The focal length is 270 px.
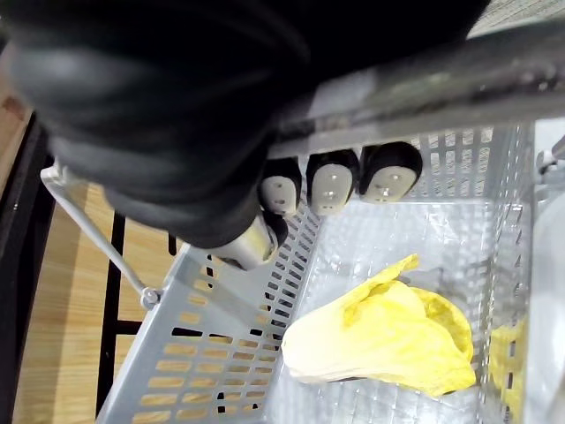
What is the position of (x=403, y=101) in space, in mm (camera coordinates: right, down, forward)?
(24, -23, 51)

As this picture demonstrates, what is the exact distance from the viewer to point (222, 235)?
0.261 feet

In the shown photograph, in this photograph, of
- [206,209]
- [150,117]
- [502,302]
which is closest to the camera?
[150,117]

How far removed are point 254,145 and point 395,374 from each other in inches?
9.73

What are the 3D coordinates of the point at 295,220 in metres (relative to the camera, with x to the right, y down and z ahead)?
(0.024, -0.003, 0.327)

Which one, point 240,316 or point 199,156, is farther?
point 240,316

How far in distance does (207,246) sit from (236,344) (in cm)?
21.9

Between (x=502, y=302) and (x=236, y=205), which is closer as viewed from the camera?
(x=236, y=205)

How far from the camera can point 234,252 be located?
94 mm

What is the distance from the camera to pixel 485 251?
278 millimetres

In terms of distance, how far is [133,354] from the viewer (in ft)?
0.649

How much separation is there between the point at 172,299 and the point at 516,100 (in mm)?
228

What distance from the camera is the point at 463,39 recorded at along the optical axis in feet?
0.168

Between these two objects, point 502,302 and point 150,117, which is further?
point 502,302

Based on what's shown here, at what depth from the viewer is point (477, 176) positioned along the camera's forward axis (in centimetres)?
28.2

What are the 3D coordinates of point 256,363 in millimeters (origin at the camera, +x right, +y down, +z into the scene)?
(-21, 155, 294)

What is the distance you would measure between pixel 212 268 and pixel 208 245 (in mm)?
173

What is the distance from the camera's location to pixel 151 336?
8.02 inches

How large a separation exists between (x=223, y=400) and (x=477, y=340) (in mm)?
253

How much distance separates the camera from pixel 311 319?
10.65 inches

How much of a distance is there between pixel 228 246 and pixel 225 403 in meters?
0.253

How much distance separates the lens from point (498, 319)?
0.656 ft

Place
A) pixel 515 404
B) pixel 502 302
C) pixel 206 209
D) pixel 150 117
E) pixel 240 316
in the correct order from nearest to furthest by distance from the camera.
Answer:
pixel 150 117, pixel 206 209, pixel 515 404, pixel 502 302, pixel 240 316
